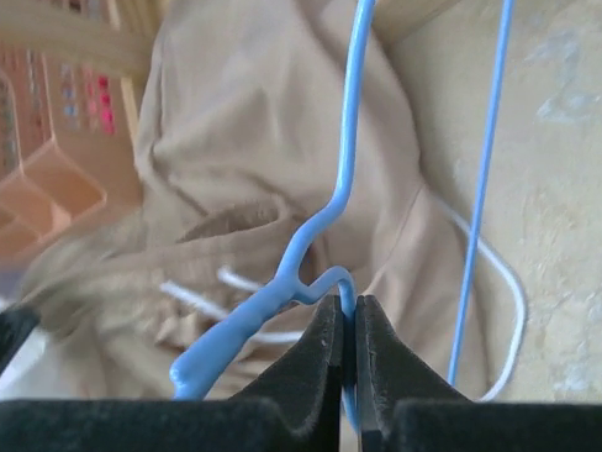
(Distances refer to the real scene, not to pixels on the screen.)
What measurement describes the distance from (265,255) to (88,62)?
0.247 metres

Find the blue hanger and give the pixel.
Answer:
[244,325]

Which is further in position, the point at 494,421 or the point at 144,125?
the point at 144,125

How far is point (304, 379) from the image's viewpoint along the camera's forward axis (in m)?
0.086

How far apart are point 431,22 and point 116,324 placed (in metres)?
0.346

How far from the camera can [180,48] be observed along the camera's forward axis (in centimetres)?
50.9

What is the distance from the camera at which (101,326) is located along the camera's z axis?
0.470m

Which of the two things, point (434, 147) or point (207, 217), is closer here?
point (434, 147)

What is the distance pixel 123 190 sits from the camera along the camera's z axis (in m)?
0.609

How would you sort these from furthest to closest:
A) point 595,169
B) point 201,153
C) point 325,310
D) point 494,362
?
point 201,153 → point 494,362 → point 595,169 → point 325,310

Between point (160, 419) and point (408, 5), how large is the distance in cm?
37.4

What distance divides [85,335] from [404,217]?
0.982ft

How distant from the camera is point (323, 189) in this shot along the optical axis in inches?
17.26

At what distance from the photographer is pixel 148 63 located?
1.808ft

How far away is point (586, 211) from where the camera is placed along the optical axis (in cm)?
30.4

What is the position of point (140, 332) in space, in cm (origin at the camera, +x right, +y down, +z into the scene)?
(-13.2, 8.9, 45.4)

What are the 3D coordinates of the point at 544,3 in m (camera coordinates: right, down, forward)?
(0.153, -0.140, 0.327)

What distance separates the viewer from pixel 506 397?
1.087 feet
